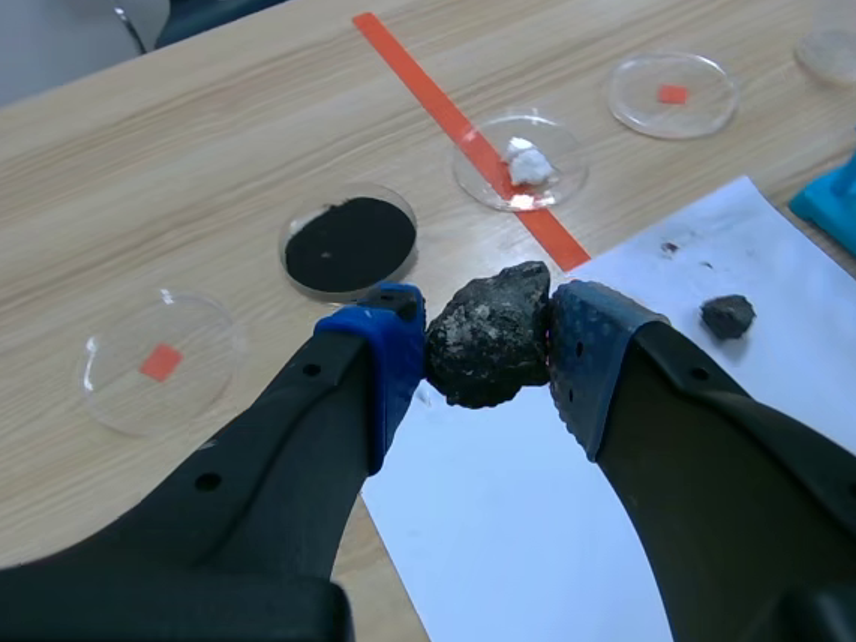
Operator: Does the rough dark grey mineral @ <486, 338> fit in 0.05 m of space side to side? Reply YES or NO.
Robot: YES
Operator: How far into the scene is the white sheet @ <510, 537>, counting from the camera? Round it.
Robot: 0.28 m
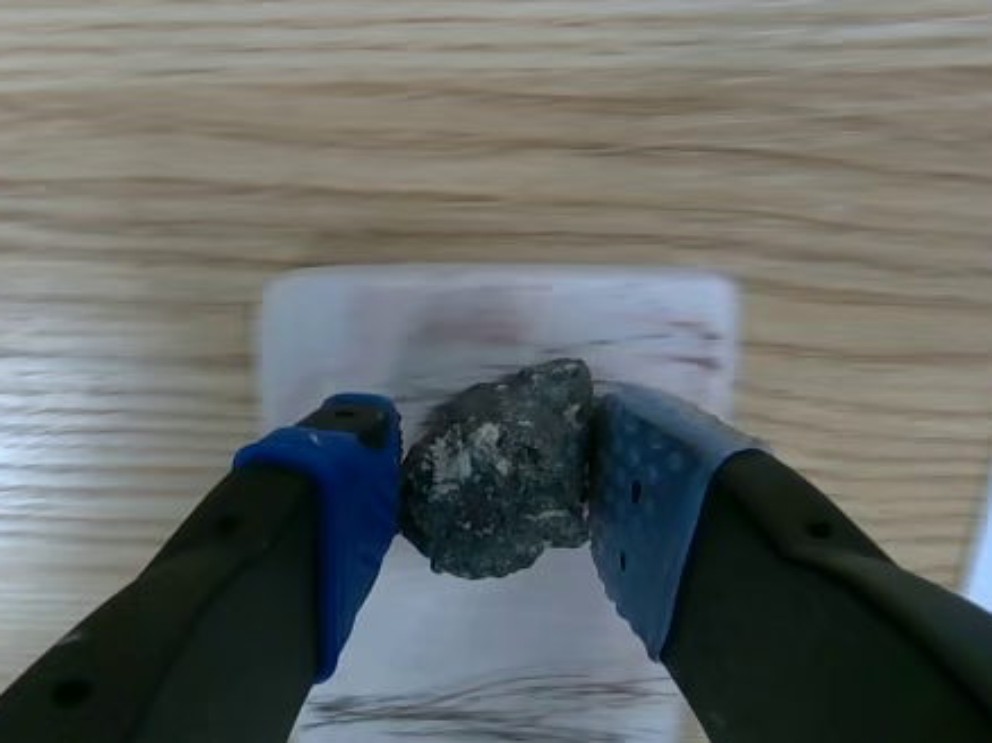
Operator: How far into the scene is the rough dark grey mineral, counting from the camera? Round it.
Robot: 0.13 m
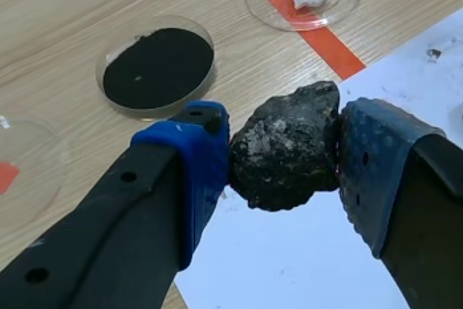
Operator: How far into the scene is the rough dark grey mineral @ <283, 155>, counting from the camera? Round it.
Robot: 0.13 m
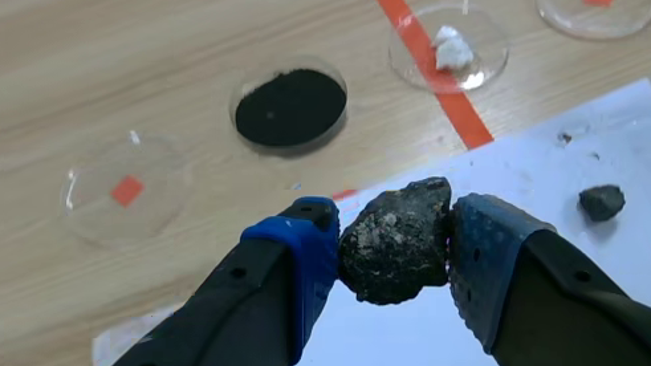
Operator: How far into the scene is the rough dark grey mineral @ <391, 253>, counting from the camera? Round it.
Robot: 0.13 m
